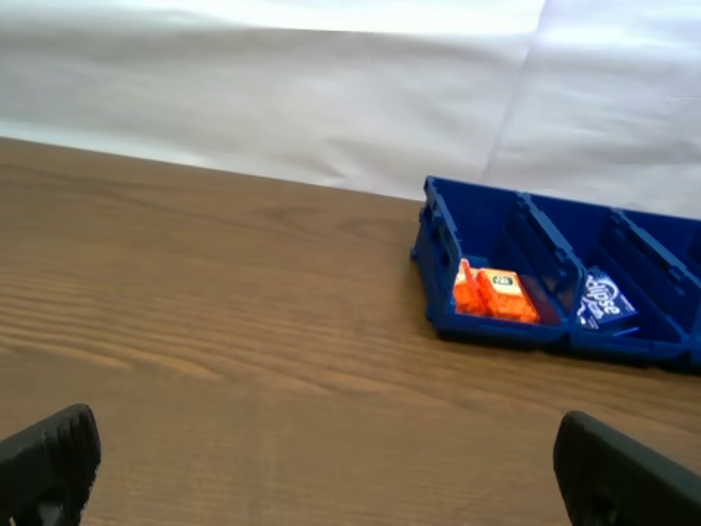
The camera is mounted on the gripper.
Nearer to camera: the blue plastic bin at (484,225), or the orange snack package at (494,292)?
the orange snack package

